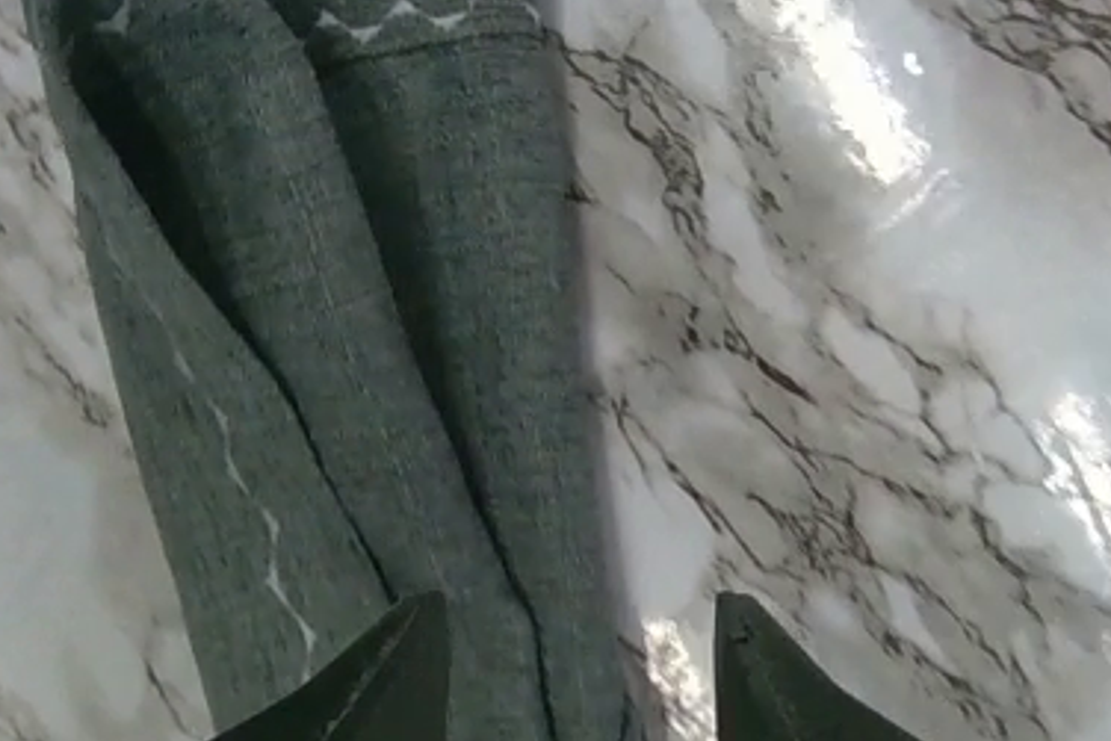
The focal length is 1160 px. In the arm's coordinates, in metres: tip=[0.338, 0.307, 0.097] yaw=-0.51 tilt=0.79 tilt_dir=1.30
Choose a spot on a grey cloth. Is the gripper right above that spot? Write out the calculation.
Grey cloth: pixel (311, 122)
Spot straight below the gripper: (688, 524)
Offset right in the image ≈ -0.055 m
Offset up in the image ≈ 0.071 m
Image right, in the arm's axes = (cos(yaw), sin(yaw)) = (cos(-0.51), sin(-0.51)) = (0.873, -0.488)
Image up, in the arm's axes = (-sin(yaw), cos(yaw)) = (0.488, 0.873)
Move = offset right × image right + offset up × image up = -0.055 × (0.873, -0.488) + 0.071 × (0.488, 0.873) = (-0.013, 0.089) m
Goal = tip + move = (0.338, 0.307) + (-0.013, 0.089) = (0.325, 0.396) m
Distance to move = √((-0.013)² + 0.089²) = 0.090 m
Lined up (within 0.02 m)? 0.090 ≥ 0.02, so no
